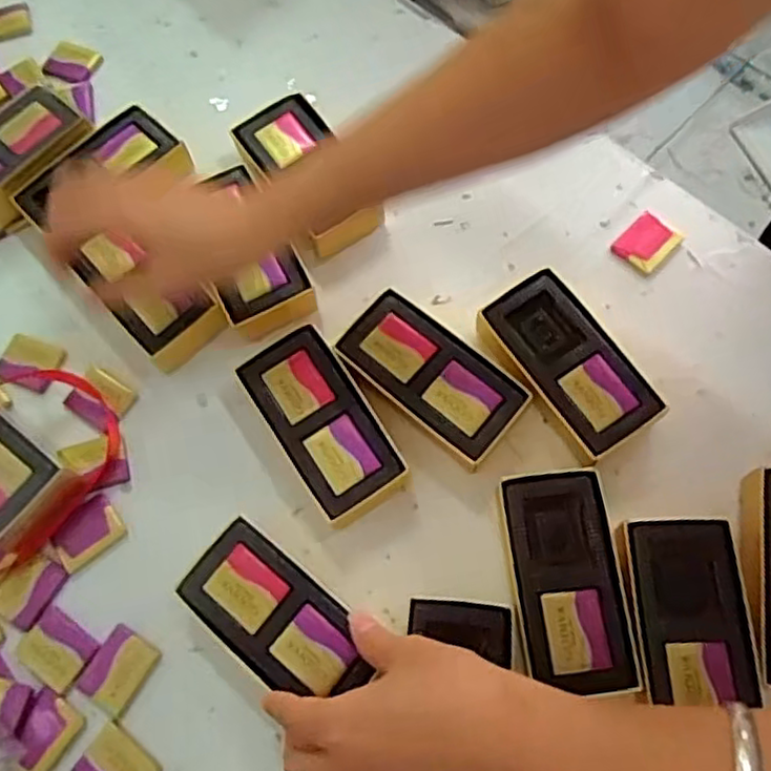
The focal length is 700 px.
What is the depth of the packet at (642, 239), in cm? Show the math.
Edges: (664, 222), (628, 264)
Actual size ≈ 3.8 cm
Size in the image = sqrt((664 - 628)^2 + (264 - 222)^2) = 55 px
Depth = focal length * actual size / size in the image = 700 * 3.8 / 55 = 48.4 cm
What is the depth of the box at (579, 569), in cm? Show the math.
Edges: (548, 473), (587, 696)
Actual size ≈ 12.6 cm
Size in the image = sqrt((587 - 548)^2 + (696 - 473)^2) = 226 px
Depth = focal length * actual size / size in the image = 700 * 12.6 / 226 = 39.0 cm
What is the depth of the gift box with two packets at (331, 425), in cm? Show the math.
Edges: (271, 343), (373, 504)
Actual size ≈ 11.7 cm
Size in the image = sqrt((373 - 271)^2 + (504 - 343)^2) = 191 px
Depth = focal length * actual size / size in the image = 700 * 11.7 / 191 = 42.9 cm
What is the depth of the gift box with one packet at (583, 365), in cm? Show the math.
Edges: (505, 291), (630, 436)
Actual size ≈ 11.8 cm
Size in the image = sqrt((630 - 505)^2 + (436 - 291)^2) = 191 px
Depth = focal length * actual size / size in the image = 700 * 11.8 / 191 = 43.2 cm
